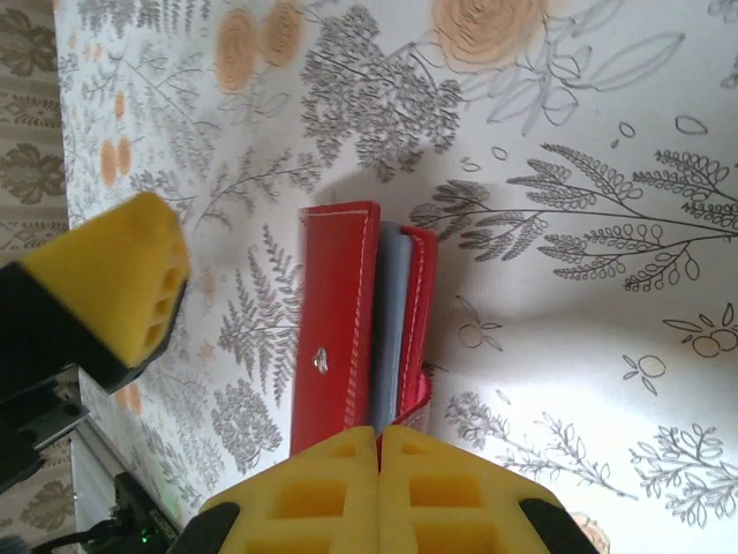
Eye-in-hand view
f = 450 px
If you measured from the camera, would the red wallet at 340,335 or the point at 416,458 be closer? Reply in plain English.

It's the point at 416,458.

Can you estimate how far the point at 397,468 is from the red wallet at 340,335? No need to be exact. Reply in plain English.

~7 centimetres

What's the z-distance of the point at 162,510 from the camera? No need to be exact. Reply in plain English.

It's about 37 centimetres away.

Tell me the distance from the viewpoint to the point at 44,147. No need to be exact. Reply in plain English.

I'd estimate 52 centimetres.

At what distance from the camera does the point at 181,480 appear? No need to be exact. Reply in plain English.

Approximately 33 centimetres.

